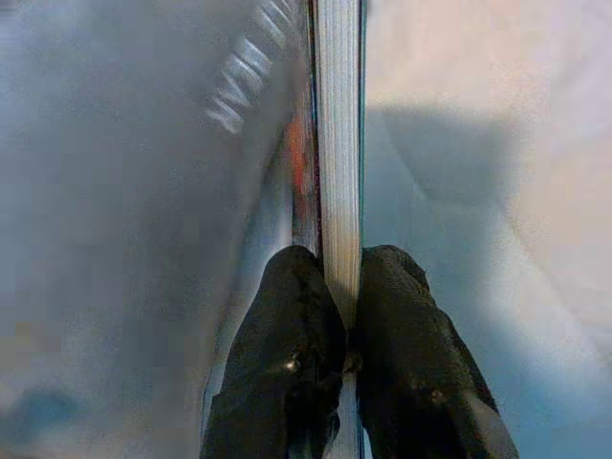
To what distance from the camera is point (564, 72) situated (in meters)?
0.214

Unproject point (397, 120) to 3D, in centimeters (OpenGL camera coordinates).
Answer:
(6.1, 7.4, -27.0)

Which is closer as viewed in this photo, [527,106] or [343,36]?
[343,36]

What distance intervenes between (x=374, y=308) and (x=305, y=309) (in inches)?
0.52

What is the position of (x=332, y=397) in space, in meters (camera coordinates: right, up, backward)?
(0.004, -0.030, -0.067)

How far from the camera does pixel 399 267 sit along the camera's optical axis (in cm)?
7.8

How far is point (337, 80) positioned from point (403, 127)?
0.679 ft

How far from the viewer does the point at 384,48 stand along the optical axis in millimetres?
311

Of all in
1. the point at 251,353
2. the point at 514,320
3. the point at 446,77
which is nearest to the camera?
the point at 251,353

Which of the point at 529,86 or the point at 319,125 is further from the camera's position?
the point at 529,86

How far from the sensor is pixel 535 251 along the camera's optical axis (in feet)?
0.609

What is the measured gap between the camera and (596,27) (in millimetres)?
215

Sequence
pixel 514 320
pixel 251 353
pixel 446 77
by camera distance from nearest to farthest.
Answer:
pixel 251 353 < pixel 514 320 < pixel 446 77

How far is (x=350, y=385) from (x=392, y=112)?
0.776 feet

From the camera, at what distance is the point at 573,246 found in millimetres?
178

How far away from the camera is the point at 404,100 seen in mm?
275

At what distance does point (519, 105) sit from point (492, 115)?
0.047 ft

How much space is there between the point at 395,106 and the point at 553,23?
10.2 cm

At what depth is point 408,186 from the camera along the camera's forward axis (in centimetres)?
23.9

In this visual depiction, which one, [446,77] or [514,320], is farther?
[446,77]

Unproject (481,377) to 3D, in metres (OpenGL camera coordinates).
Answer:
(0.028, -0.025, -0.062)

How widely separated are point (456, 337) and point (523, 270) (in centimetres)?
14.3

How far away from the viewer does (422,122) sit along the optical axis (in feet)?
0.843
